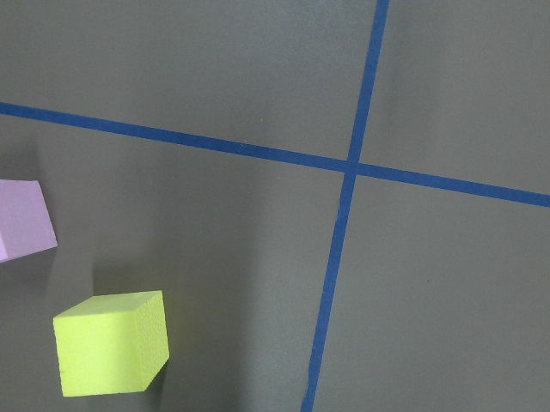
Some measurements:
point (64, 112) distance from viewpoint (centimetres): 34.5
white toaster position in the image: Not found.
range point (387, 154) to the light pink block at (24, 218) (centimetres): 30.3
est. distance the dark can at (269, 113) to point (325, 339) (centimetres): Not in view.
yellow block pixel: (111, 342)
